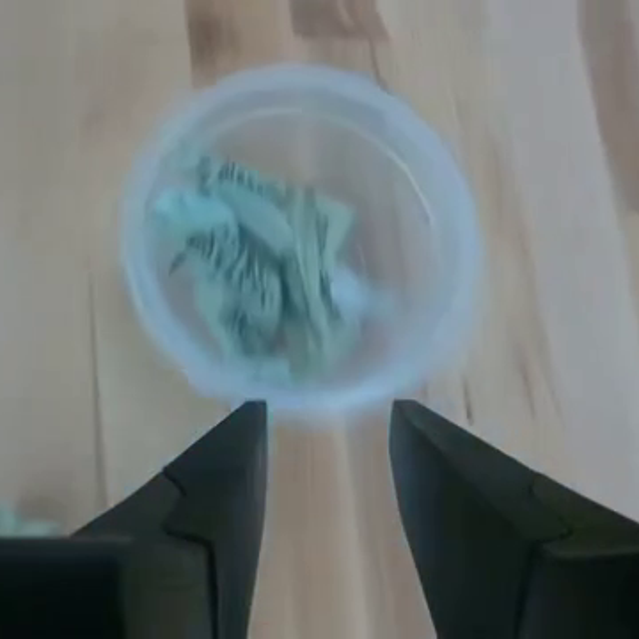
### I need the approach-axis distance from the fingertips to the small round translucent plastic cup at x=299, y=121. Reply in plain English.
Projected onto the approach axis, the distance from the fingertips to the small round translucent plastic cup at x=299, y=121 comes to 4.2 in.

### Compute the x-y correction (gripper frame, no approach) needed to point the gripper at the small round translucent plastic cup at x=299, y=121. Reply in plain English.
To line the gripper up with the small round translucent plastic cup at x=299, y=121 in its own frame, it should move 0.1 in left and 2.0 in up.

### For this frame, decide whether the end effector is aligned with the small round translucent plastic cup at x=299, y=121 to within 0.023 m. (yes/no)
no

